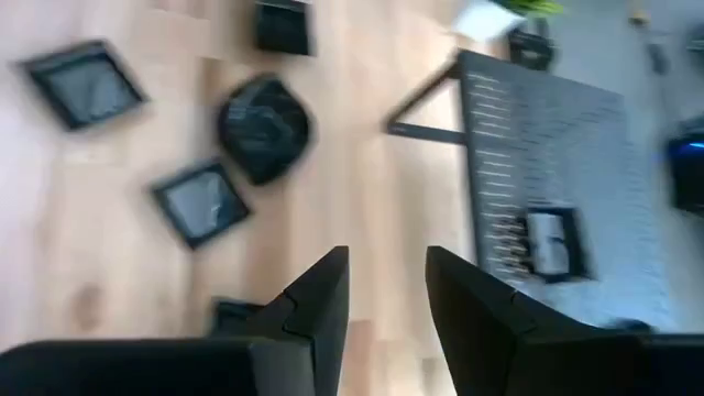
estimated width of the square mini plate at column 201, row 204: 2.2 inches.
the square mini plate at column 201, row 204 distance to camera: 11.8 inches.
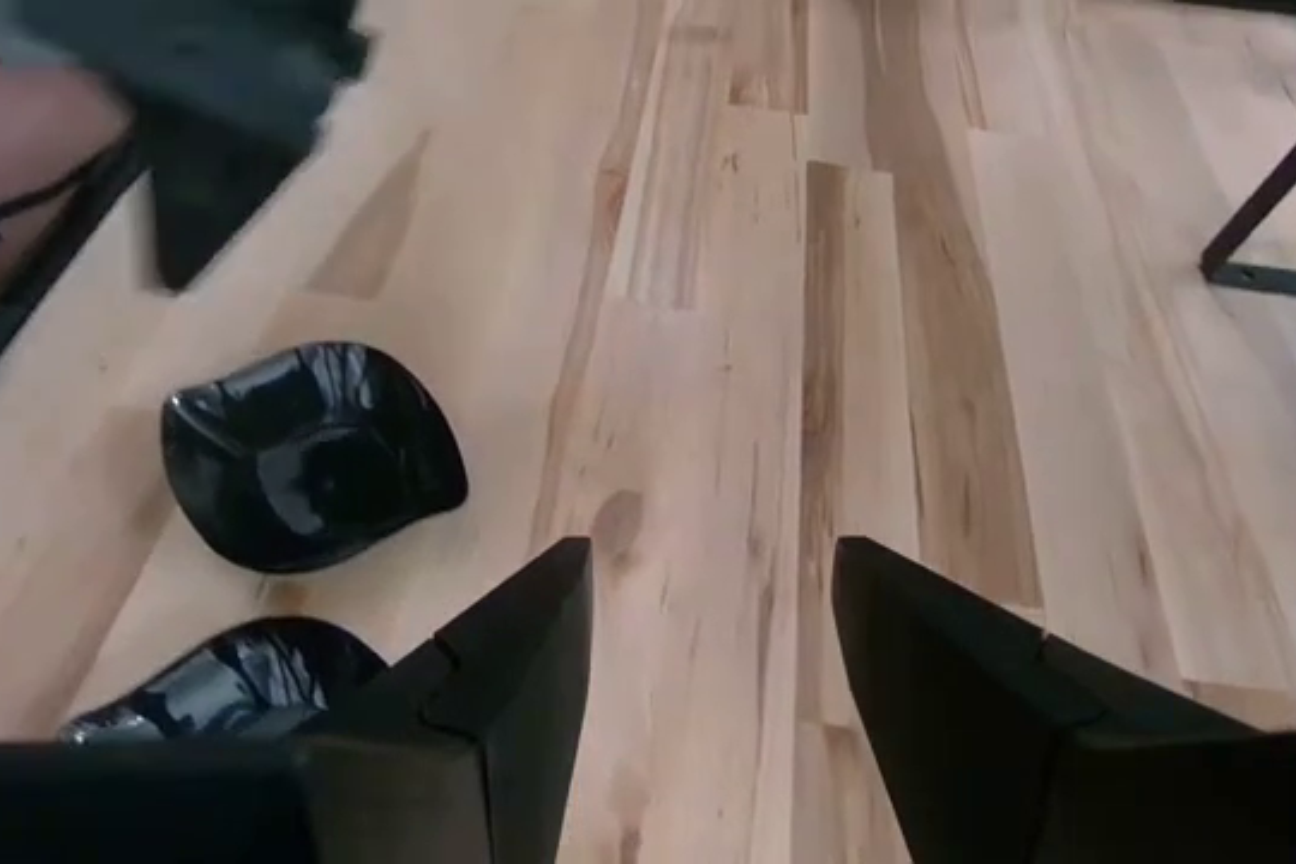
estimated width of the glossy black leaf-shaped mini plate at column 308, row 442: 3.4 inches.
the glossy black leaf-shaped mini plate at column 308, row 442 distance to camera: 11.1 inches.
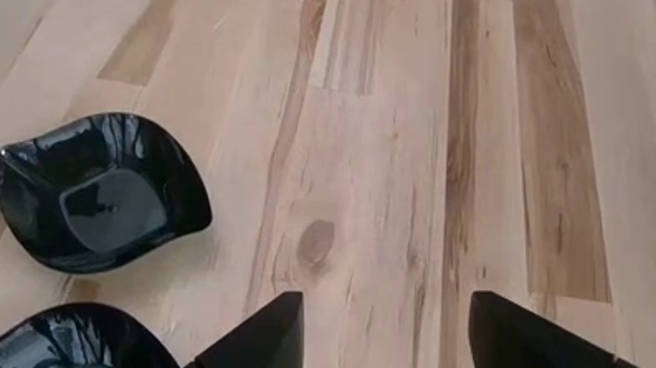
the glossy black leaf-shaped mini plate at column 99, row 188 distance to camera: 10.9 inches.
